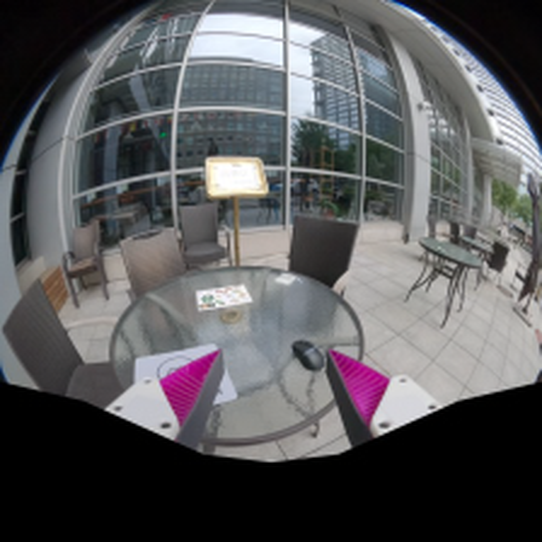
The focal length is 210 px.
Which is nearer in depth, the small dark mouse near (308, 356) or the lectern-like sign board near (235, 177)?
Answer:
the small dark mouse
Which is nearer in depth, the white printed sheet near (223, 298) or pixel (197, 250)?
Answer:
the white printed sheet near (223, 298)
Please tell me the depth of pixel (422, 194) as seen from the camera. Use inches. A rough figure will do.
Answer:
approximately 163 inches
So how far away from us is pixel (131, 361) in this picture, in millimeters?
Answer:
approximately 495 millimeters
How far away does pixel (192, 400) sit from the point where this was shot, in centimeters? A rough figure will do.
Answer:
approximately 9 centimeters
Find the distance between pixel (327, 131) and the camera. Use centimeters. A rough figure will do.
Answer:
approximately 316 centimeters
